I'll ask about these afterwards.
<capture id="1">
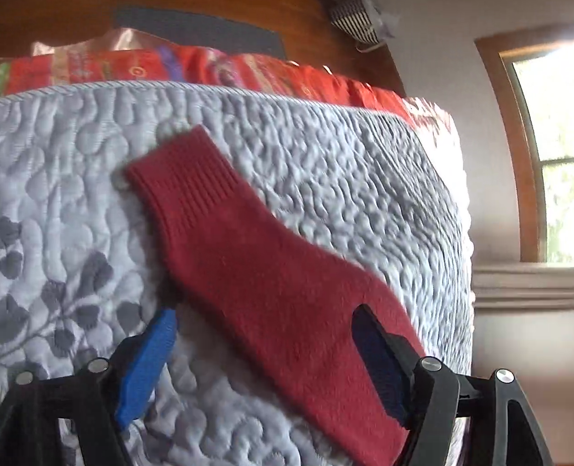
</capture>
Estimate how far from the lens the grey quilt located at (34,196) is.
12.4 centimetres
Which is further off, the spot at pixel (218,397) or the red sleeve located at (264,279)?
The red sleeve located at (264,279)
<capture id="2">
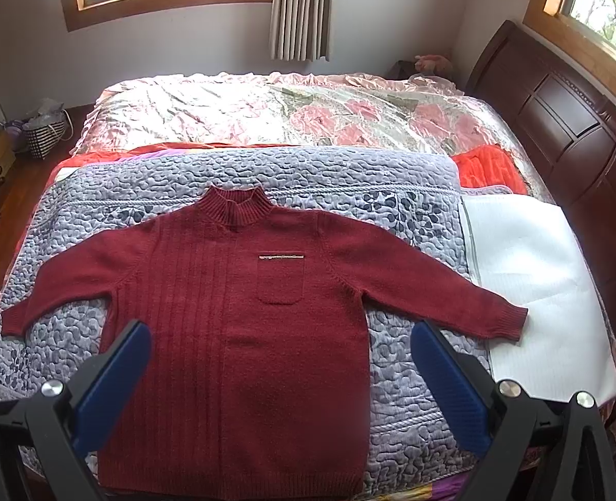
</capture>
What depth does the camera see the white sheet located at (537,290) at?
58.9 centimetres
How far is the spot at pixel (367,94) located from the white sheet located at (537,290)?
113.3 centimetres
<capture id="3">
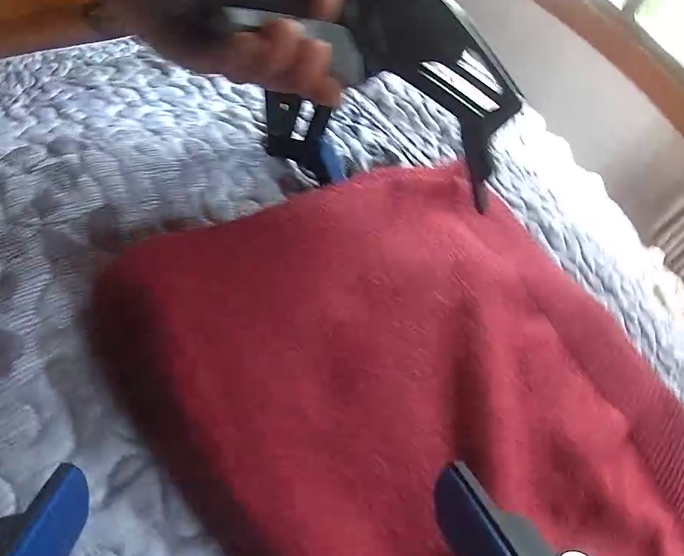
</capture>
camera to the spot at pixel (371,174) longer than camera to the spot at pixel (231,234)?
Yes
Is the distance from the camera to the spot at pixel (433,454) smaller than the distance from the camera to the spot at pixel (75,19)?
Yes
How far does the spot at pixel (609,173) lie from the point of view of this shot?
156.8 centimetres
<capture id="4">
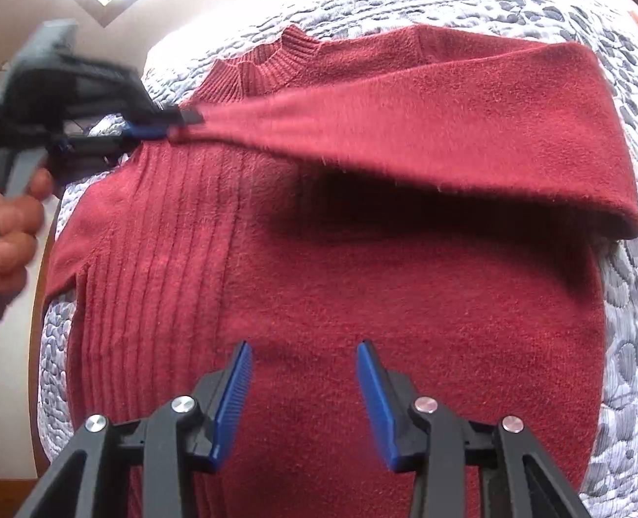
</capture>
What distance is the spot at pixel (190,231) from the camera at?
24.5 centimetres
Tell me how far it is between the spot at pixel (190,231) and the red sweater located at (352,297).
15.7 centimetres
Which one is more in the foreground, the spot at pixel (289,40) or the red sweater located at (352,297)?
The red sweater located at (352,297)
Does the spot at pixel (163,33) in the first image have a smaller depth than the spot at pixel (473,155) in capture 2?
Yes
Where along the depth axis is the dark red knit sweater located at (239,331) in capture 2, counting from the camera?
51.2 centimetres
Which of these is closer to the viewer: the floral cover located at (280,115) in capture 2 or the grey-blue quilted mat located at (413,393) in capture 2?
The grey-blue quilted mat
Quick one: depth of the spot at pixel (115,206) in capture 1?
16.5 centimetres
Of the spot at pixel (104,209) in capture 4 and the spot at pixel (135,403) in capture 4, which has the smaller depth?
The spot at pixel (135,403) in capture 4
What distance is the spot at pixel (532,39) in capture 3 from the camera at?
157.1 centimetres
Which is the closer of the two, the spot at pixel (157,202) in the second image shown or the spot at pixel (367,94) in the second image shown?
The spot at pixel (157,202) in the second image shown
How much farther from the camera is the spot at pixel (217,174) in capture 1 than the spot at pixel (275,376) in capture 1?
4.5 centimetres
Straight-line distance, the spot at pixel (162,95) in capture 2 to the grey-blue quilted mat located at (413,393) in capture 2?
148.1 centimetres
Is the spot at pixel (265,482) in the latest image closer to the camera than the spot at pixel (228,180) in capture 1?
Yes
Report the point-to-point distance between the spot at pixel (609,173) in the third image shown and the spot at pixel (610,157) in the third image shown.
6.2 centimetres
